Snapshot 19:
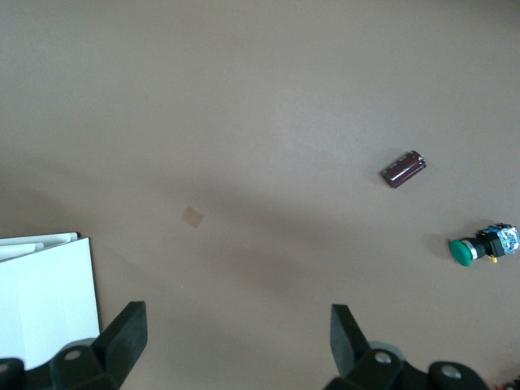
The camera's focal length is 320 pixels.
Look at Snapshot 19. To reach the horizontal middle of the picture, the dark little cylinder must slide left.
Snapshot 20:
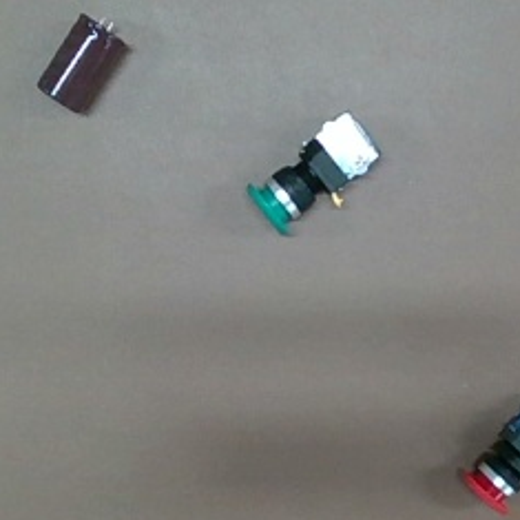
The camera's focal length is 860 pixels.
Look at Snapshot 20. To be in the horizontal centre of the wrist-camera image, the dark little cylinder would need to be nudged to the right.
